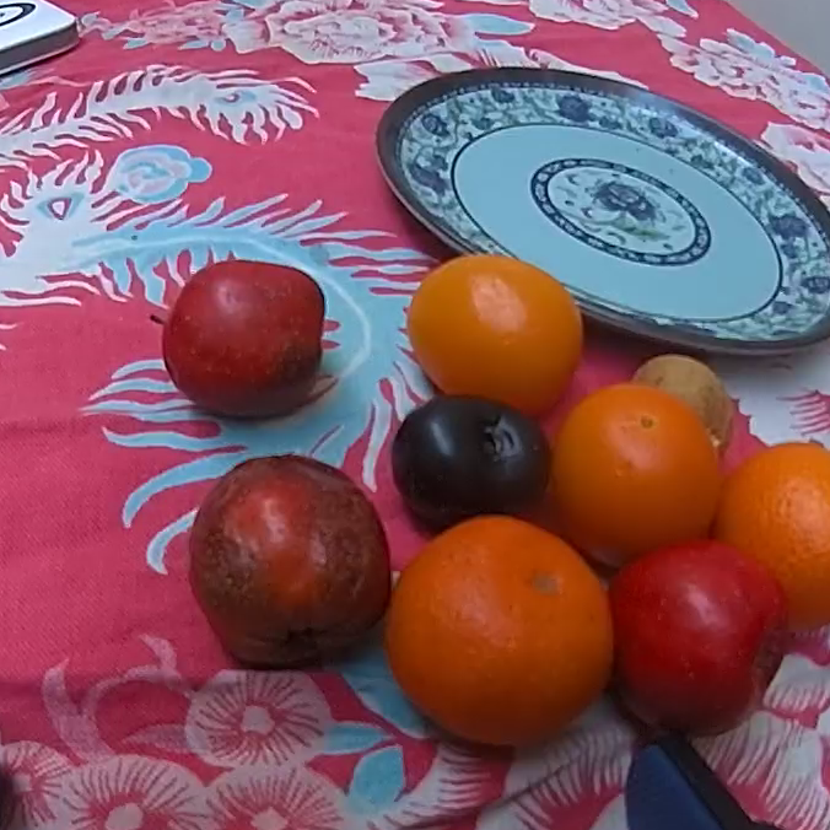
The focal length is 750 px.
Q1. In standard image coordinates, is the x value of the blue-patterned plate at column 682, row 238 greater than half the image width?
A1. yes

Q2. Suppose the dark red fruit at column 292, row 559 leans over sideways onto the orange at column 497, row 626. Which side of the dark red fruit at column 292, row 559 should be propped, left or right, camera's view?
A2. right

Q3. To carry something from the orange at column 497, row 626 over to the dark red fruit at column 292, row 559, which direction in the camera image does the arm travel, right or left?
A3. left

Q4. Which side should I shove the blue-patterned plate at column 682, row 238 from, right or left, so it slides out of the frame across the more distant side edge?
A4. right

